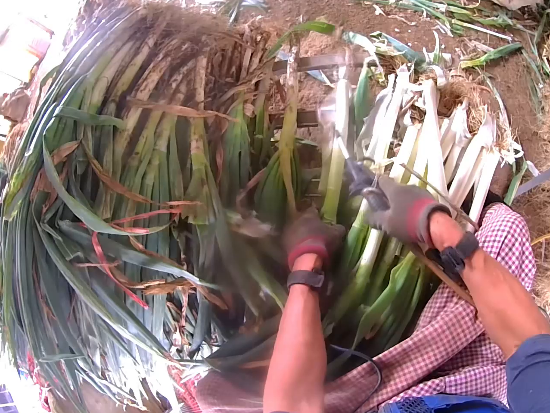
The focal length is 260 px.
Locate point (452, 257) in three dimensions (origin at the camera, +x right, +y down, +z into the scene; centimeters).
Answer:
(22.6, 6.4, 27.8)

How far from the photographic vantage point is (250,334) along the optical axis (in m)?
0.440

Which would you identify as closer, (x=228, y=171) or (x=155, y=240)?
(x=155, y=240)

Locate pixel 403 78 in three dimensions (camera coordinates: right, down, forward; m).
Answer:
(0.290, -0.307, 0.512)

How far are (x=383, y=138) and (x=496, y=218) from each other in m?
0.277

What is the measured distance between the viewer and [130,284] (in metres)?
0.377

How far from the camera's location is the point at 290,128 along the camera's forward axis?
22.62 inches

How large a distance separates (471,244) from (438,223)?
0.177ft

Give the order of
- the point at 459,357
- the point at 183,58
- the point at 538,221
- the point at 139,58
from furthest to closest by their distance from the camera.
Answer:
1. the point at 538,221
2. the point at 183,58
3. the point at 139,58
4. the point at 459,357

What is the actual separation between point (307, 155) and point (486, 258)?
0.695 meters

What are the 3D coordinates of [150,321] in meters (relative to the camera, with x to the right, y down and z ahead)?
(-0.241, 0.209, 0.423)

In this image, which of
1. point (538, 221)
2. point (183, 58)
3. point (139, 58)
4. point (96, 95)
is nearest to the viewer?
point (96, 95)

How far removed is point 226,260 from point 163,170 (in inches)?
8.37

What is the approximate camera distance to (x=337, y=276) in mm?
444

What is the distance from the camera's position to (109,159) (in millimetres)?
375

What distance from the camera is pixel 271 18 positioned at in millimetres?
1069

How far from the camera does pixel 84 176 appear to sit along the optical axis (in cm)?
35.7

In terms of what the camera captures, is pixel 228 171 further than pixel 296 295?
Yes

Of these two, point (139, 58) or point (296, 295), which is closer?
point (296, 295)

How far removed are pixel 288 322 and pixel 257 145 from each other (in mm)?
412

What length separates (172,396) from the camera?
1.565 ft

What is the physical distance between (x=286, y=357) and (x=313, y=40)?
112.1 cm

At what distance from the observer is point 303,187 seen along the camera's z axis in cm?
57.8
